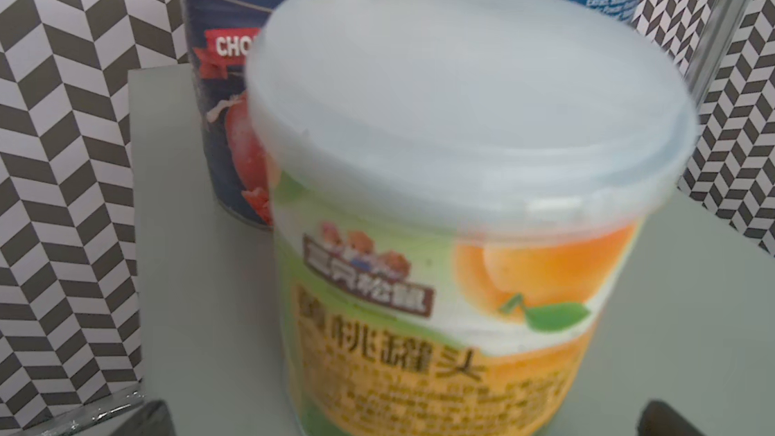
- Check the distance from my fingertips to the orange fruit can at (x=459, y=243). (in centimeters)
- About 5.5 cm.
